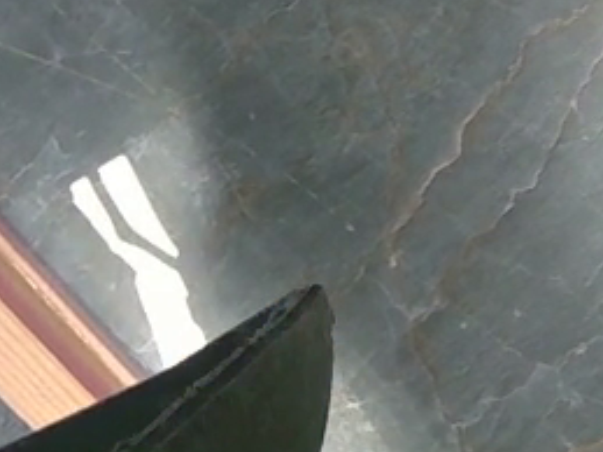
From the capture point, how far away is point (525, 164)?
26.5 centimetres

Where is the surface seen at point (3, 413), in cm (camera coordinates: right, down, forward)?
(-7.0, 4.6, 28.1)

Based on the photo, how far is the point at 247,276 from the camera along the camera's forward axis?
27.3 cm

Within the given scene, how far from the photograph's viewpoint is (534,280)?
0.894ft

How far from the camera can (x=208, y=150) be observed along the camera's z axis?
265 mm

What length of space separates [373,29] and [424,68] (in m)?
0.016

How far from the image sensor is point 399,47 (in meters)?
0.259

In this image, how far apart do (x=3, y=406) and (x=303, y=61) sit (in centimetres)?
11.3

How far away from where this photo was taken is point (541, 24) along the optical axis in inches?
10.12

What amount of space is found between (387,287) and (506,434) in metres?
0.055

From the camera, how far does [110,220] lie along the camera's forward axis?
0.884 feet

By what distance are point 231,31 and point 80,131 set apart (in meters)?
0.043

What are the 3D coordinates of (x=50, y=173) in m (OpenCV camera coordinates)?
(-0.057, -0.013, 0.267)

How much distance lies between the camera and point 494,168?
0.266 m

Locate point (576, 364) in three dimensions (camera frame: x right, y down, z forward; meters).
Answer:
(0.077, 0.040, 0.278)

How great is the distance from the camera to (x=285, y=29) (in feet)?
0.848

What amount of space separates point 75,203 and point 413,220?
8.2 centimetres

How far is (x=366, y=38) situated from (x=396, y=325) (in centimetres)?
7.6
